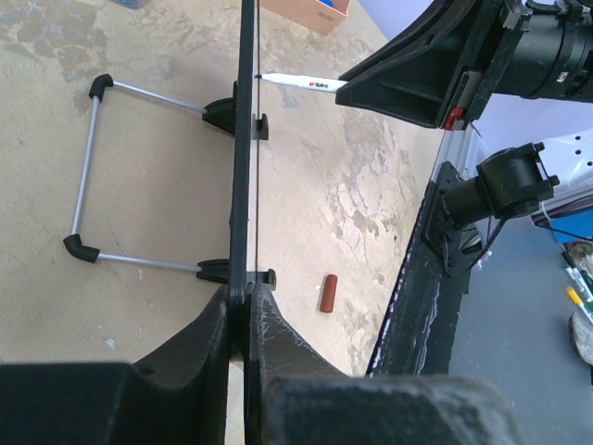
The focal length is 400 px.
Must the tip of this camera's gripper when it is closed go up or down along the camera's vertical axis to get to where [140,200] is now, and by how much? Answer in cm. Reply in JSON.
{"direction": "up", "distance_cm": 4.4}

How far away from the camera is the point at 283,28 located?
0.54 meters

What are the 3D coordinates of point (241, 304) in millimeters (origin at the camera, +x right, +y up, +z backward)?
(-17, -25, -119)

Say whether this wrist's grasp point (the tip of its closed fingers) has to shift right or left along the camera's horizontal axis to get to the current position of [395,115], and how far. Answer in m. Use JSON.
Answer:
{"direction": "right", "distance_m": 0.095}

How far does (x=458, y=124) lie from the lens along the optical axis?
298mm

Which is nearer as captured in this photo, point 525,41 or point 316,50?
point 525,41

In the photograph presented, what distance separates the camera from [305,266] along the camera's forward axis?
41.0cm

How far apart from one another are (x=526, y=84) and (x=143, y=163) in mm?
290

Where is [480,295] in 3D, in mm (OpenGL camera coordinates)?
(278, -111, -621)

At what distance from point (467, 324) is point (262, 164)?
0.37 m

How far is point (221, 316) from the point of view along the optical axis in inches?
4.25

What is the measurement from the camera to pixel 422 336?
489 millimetres

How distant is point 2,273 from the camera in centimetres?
23.6

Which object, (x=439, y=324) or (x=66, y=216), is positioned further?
(x=439, y=324)

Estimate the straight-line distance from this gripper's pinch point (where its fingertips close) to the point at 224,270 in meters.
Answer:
0.19

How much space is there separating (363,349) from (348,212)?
0.16 metres

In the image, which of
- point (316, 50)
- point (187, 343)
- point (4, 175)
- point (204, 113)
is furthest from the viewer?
point (316, 50)

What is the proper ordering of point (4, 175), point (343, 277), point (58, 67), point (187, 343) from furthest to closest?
1. point (343, 277)
2. point (58, 67)
3. point (4, 175)
4. point (187, 343)

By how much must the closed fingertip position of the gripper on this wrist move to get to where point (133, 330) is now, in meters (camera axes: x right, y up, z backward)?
(-0.098, -0.051, -0.130)

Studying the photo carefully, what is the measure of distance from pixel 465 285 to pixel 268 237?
0.35 meters

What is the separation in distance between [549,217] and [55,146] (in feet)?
3.16

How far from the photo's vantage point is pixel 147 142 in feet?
1.10

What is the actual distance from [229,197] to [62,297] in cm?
16.8

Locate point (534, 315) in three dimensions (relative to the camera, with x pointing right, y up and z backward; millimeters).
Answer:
(418, -165, -727)

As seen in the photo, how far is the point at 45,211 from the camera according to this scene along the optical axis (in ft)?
0.87

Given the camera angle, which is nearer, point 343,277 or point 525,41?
point 525,41

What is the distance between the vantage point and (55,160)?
0.28 meters
